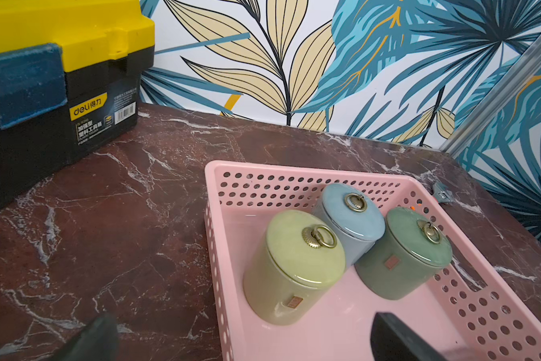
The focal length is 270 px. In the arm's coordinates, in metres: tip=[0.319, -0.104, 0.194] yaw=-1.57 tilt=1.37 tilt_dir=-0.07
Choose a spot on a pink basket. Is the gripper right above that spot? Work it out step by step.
Pink basket: pixel (349, 353)
Where the gripper would land: below the picture
Gap right in the picture ~ 0.178 m
Gap up in the picture ~ 0.066 m
Picture right, in the arm's axes = (cos(yaw), sin(yaw)) = (cos(-1.57), sin(-1.57)) = (0.001, -1.000)
Picture up, in the arm's axes = (-sin(yaw), cos(yaw)) = (1.000, 0.001)
Move = gap right * picture right + gap up * picture up = 0.178 * (0.001, -1.000) + 0.066 * (1.000, 0.001) = (0.066, -0.178) m
New position = tip + move = (0.319, -0.104) + (0.066, -0.178) = (0.385, -0.282) m
Distance to move = sqrt(0.066**2 + (-0.178)**2) = 0.190 m
Lined up (within 0.02 m)? 0.190 >= 0.02, so no
